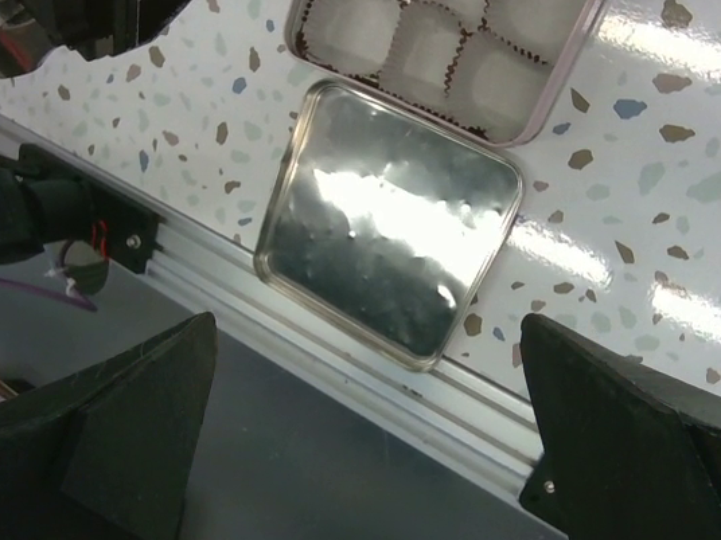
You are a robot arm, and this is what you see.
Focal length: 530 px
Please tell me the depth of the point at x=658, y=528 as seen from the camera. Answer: 77 mm.
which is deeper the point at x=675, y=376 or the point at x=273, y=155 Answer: The point at x=273, y=155.
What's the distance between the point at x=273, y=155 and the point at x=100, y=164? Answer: 217 mm.
